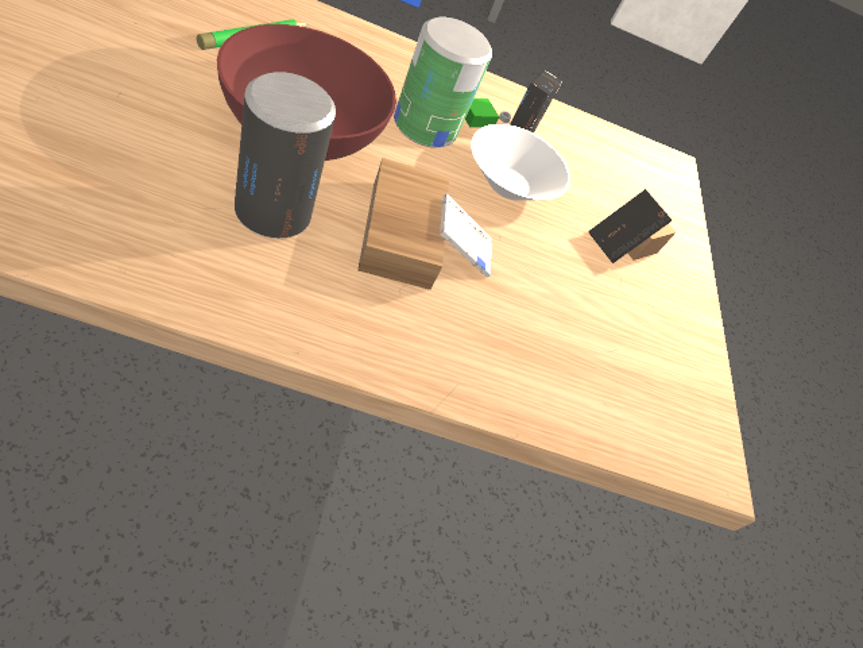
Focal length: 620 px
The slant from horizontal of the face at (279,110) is 0 deg.
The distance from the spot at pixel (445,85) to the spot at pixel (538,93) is 12.6 cm.
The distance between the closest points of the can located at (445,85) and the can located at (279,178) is 16.0 cm.
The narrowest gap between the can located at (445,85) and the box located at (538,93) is 6.4 cm.
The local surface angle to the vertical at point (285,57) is 29 deg.
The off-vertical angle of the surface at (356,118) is 46 deg.
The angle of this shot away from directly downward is 40 deg.
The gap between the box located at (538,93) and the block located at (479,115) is 1.5 cm.
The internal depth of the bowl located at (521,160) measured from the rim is 3.2 cm.
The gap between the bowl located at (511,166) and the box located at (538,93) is 1.7 cm.
